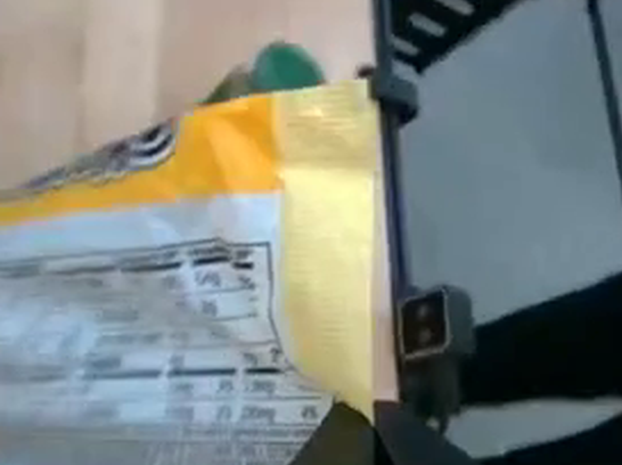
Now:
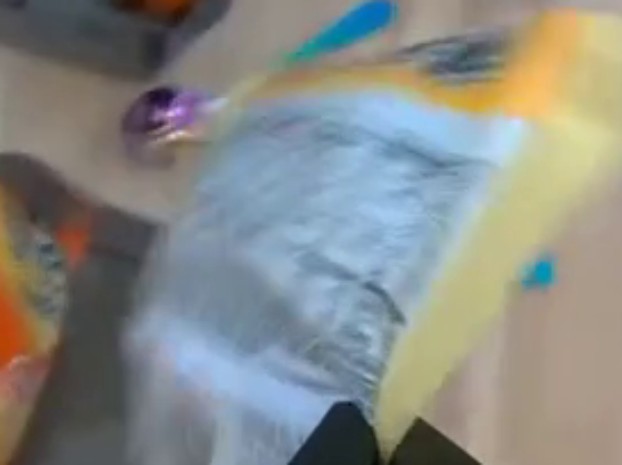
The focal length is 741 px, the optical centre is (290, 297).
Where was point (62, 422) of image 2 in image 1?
out of view
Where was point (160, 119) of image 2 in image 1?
out of view
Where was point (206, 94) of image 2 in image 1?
out of view
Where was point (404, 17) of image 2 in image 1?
hidden
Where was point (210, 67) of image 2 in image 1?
out of view
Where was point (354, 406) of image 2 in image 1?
on the gripper
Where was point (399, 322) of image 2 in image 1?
moved
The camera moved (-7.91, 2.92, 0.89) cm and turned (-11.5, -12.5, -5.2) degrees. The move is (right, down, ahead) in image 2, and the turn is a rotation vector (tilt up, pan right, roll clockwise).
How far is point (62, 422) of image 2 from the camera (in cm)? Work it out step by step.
Match in image 1: out of view, so can't triangulate
Depth ≈ 32.2 cm
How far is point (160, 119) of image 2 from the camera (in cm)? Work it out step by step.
Match in image 1: out of view, so can't triangulate
Depth ≈ 32.6 cm
